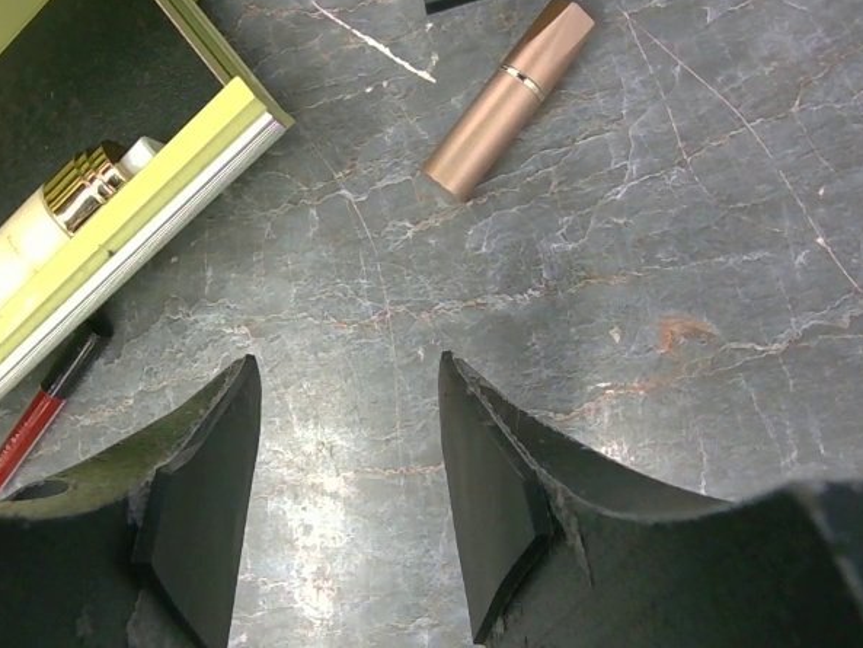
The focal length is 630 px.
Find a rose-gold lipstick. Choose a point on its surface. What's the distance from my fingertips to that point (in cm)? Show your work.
Where the fingertips would meet: at (348, 371), depth ≈ 15.0 cm
Rose-gold lipstick: at (540, 58), depth ≈ 22.4 cm
Ahead = object depth - fingertip depth = 22.4 - 15.0 = 7.4 cm
Right of the fingertips ≈ 6.8 cm
Down from the fingertips ≈ -10.3 cm
Total distance = sqrt(ahead^2 + right^2 + down^2) = sqrt(7.4^2 + 6.8^2 + (-10.3)^2) = 14.4 cm
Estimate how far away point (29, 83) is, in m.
0.293
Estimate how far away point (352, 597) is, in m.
0.253
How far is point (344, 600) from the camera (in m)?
0.254
